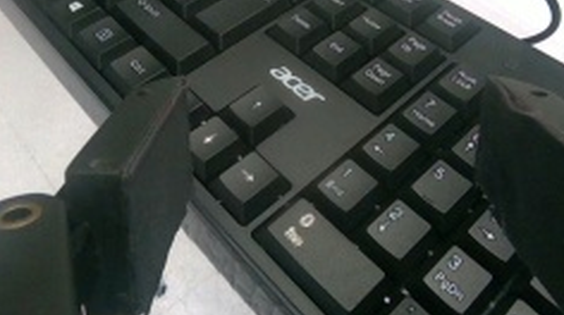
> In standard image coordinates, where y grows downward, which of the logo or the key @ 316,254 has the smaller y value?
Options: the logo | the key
the logo
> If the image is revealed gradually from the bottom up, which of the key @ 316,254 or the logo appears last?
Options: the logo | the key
the logo
